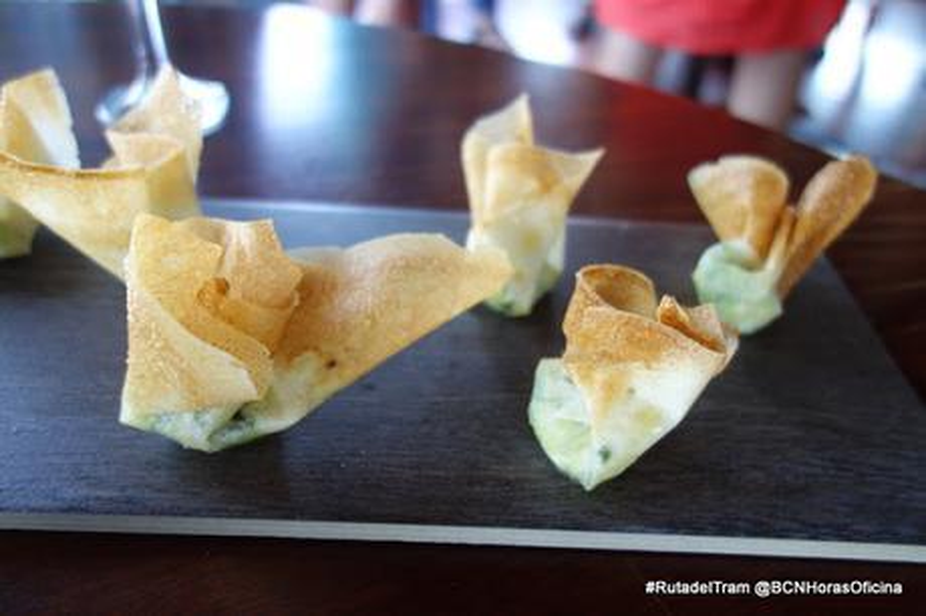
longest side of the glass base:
6.2 cm.
